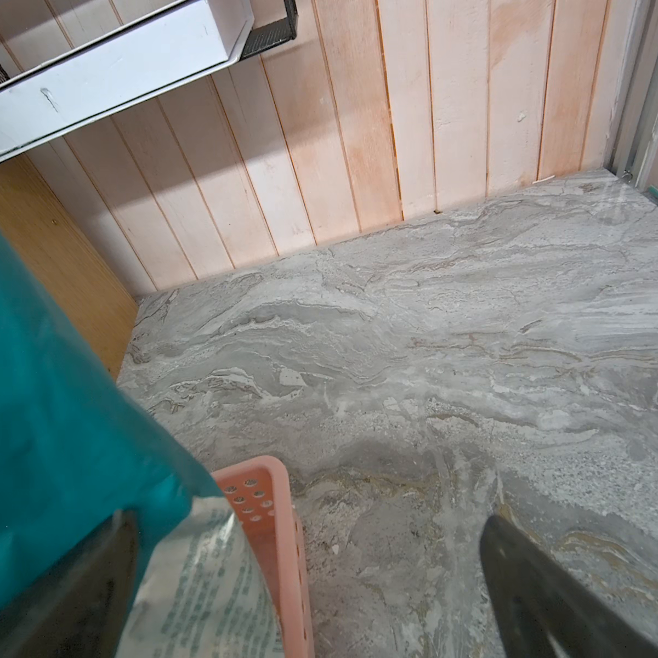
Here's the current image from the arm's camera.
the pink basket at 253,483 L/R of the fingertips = left
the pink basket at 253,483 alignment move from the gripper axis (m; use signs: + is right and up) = -0.04, -0.12
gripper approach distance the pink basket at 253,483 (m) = 0.12
